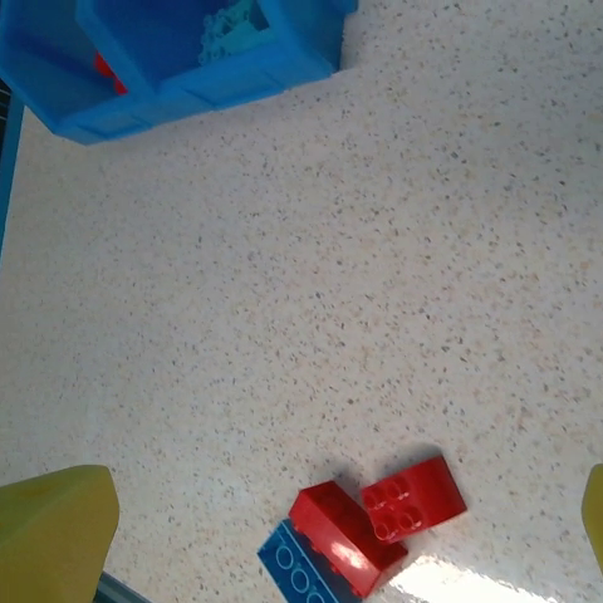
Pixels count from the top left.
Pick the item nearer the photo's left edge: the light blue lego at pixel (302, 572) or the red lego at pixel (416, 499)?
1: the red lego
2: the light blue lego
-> 2
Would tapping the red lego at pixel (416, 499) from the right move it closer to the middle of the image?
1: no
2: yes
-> 2
